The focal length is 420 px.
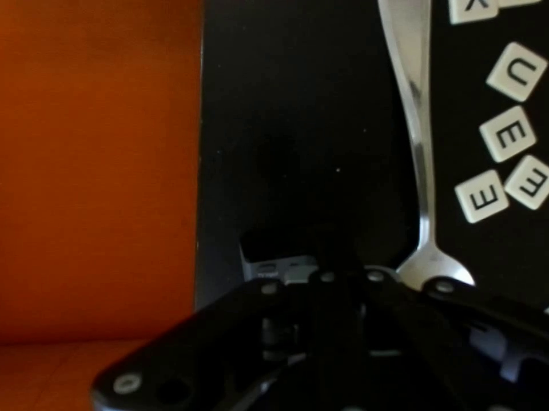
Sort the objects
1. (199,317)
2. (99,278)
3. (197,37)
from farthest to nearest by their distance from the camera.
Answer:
1. (99,278)
2. (197,37)
3. (199,317)

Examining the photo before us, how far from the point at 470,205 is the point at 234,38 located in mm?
129

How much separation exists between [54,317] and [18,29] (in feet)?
1.361

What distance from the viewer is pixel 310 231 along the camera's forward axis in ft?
0.637

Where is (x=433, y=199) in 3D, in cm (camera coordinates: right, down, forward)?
(7.0, -0.3, 18.9)

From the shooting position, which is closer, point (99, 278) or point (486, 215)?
point (486, 215)

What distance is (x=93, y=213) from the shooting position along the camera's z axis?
0.598 m

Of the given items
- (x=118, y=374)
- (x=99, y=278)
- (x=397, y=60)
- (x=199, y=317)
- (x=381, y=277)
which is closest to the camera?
(x=118, y=374)

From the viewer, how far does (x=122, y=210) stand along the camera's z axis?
600 millimetres

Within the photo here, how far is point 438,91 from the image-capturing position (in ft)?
0.611

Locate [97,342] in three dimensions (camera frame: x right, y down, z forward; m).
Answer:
(-0.271, 0.209, 0.628)

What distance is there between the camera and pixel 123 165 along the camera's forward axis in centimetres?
59.0

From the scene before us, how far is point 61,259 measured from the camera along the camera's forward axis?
0.606m

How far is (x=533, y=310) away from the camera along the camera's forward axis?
11.3 centimetres

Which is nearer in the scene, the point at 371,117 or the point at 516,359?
the point at 516,359

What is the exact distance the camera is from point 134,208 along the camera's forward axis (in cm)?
60.1

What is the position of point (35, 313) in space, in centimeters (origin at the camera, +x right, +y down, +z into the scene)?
(-36.2, 16.3, 61.7)

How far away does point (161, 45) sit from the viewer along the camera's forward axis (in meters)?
0.568

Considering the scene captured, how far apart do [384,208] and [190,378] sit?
5.19 inches

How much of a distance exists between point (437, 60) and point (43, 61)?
21.94 inches

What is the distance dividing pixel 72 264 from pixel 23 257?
73 mm

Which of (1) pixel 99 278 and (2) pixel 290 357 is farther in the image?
(1) pixel 99 278

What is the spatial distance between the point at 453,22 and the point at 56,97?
547 mm
